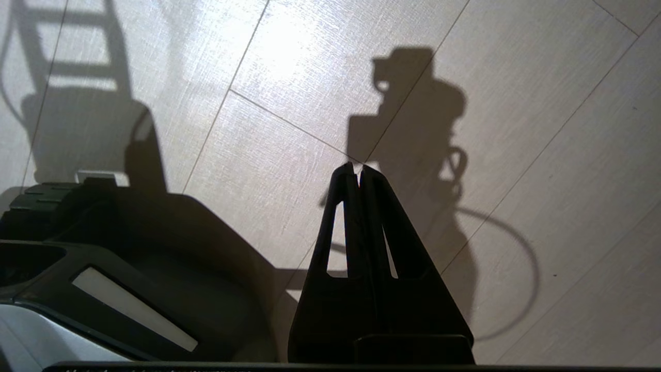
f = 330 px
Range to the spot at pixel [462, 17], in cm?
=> ~38.1 cm
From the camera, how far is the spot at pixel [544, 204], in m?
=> ~0.476 m
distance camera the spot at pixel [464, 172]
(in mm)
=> ~455 mm
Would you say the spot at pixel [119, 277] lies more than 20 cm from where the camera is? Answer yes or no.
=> yes
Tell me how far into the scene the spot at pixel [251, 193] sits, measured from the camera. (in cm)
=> ~46.7 cm
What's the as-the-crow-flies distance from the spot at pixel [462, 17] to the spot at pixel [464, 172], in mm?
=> ~193 mm
